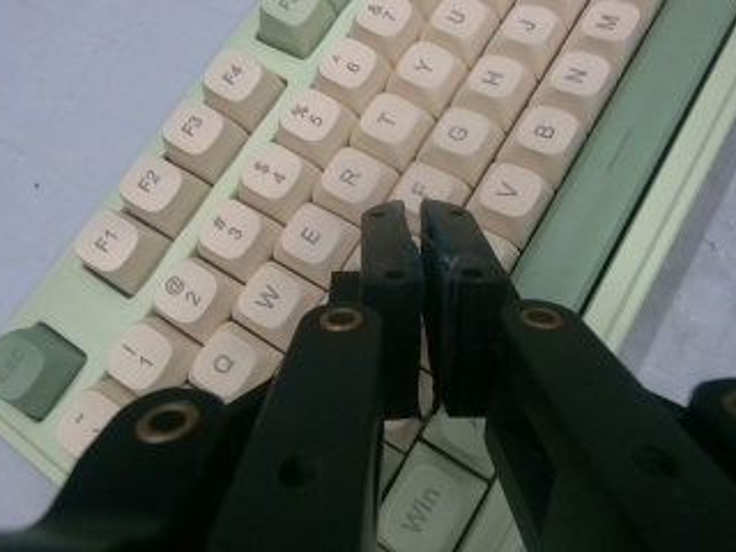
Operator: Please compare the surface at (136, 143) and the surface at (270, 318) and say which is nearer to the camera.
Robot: surface at (270, 318)
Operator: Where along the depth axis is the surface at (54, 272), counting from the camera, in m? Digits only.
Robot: 0.143
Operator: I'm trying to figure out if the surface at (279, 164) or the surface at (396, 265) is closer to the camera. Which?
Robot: surface at (396, 265)
